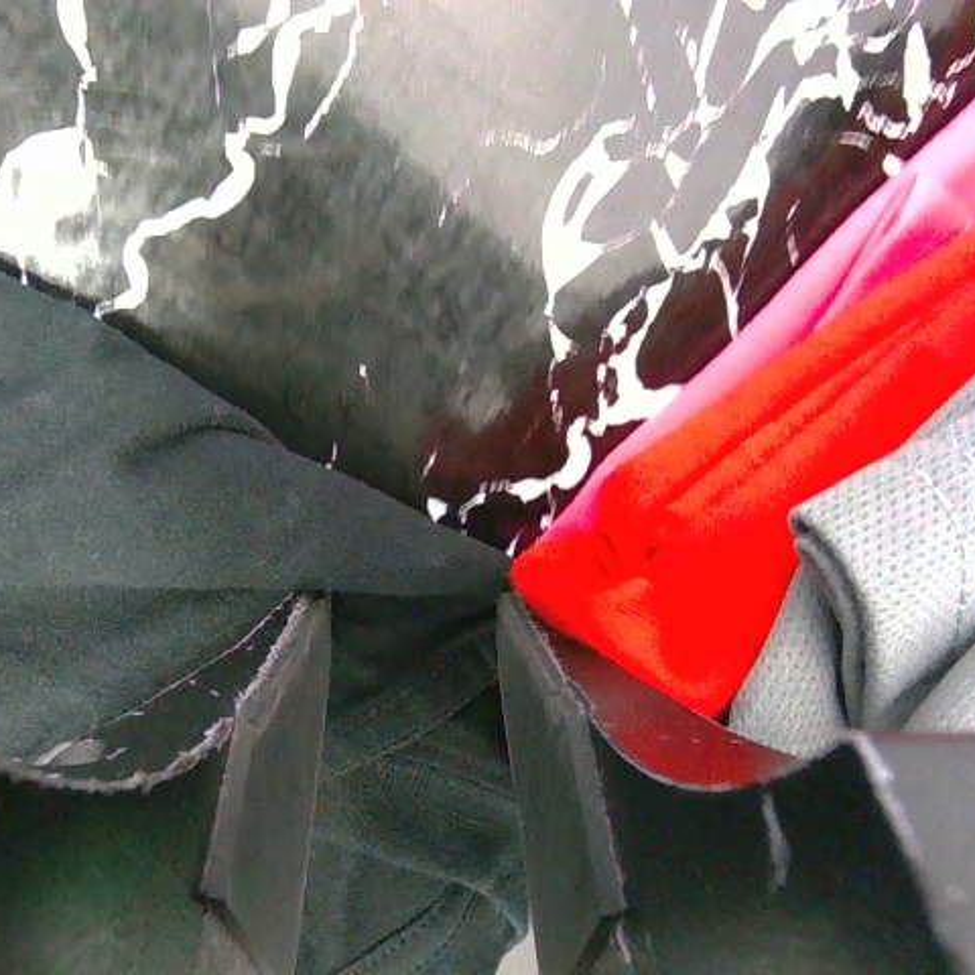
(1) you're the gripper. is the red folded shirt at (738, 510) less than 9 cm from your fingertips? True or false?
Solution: true
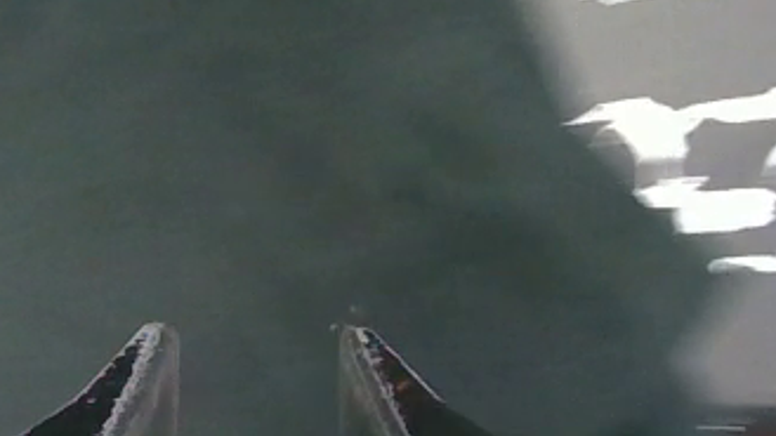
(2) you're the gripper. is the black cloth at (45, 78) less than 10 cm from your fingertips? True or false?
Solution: true
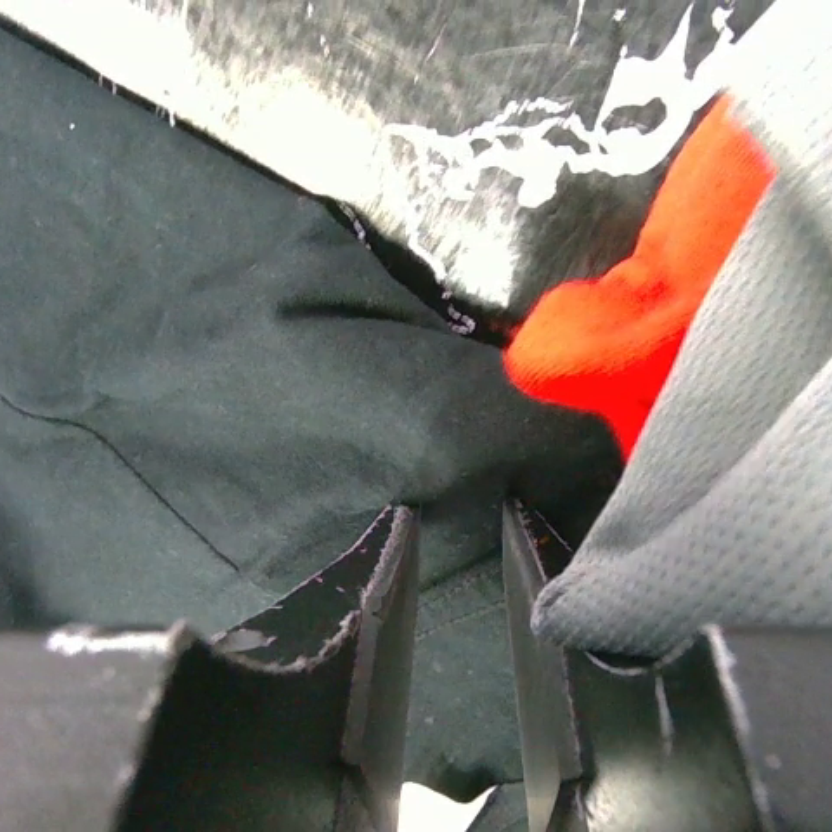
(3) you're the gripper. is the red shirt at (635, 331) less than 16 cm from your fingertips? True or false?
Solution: true
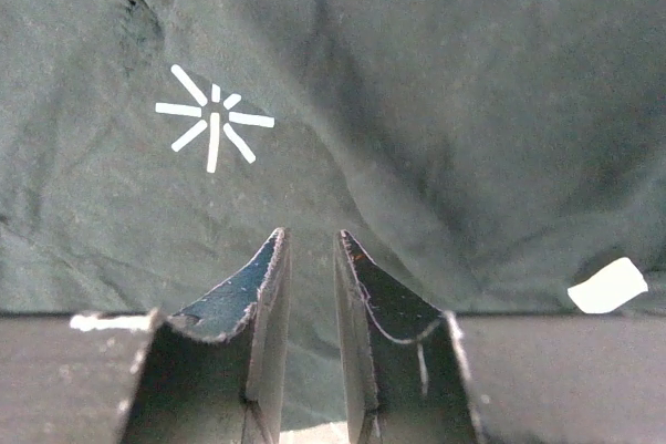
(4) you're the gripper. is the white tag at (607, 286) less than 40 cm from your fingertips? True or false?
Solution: true
